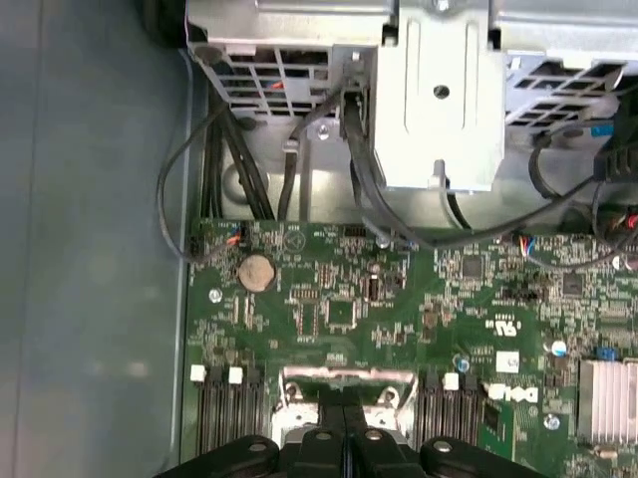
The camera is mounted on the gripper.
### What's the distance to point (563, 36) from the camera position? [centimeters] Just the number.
14.8

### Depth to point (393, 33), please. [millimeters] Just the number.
150

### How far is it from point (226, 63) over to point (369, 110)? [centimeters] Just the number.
6.5

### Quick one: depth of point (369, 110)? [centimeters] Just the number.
15.8

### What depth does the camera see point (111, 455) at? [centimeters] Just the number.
15.4

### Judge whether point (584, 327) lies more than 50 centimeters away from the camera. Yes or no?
No

